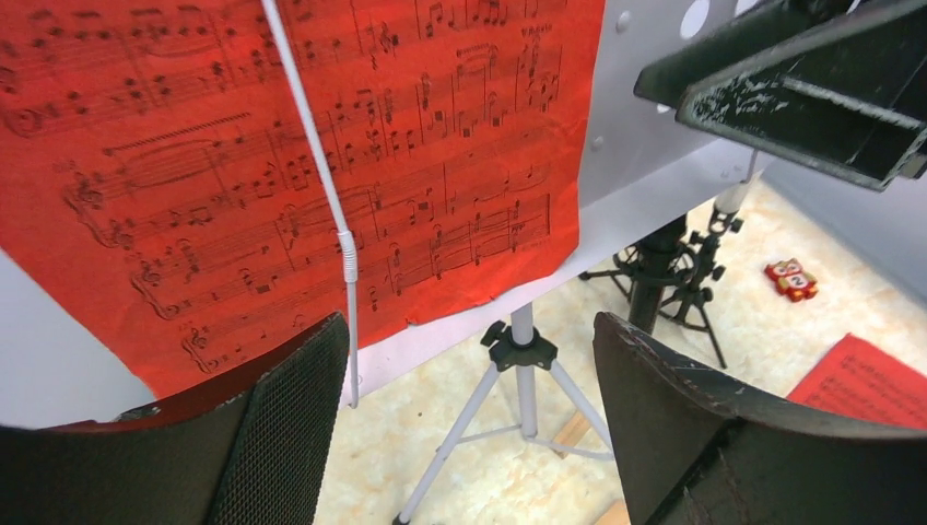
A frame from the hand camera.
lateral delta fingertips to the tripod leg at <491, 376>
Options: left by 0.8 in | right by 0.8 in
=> right by 0.8 in
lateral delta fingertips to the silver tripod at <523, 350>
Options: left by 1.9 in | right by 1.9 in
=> right by 1.9 in
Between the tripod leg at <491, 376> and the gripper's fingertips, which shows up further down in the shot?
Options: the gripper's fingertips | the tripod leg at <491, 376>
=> the tripod leg at <491, 376>
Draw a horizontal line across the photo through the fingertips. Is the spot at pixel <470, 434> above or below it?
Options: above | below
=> below
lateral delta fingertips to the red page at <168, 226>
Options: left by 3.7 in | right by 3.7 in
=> left by 3.7 in
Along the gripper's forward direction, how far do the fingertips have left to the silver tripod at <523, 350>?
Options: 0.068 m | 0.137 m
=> 0.137 m
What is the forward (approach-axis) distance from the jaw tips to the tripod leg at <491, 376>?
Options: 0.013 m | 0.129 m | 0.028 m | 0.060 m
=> 0.129 m
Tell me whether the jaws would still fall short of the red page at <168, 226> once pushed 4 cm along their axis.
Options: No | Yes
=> No
